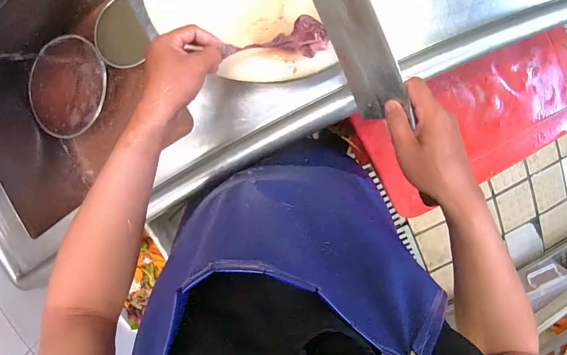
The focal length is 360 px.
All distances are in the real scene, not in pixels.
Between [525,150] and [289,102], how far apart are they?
65.7 centimetres

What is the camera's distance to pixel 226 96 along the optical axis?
60.5 cm

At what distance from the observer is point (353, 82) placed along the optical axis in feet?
1.419

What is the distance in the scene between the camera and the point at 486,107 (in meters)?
0.777

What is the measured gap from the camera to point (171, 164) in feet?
1.926

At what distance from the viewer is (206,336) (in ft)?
0.726

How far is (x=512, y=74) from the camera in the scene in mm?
747

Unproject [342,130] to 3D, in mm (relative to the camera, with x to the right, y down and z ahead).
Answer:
(146, -119, 896)

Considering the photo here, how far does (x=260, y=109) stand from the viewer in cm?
59.5

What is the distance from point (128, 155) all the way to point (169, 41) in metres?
0.139

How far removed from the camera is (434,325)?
206 millimetres

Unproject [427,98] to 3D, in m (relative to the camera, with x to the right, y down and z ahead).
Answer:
(0.152, -0.086, 0.356)

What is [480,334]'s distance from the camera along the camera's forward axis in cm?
34.6

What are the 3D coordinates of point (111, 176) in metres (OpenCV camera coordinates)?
(-0.177, -0.004, 0.343)
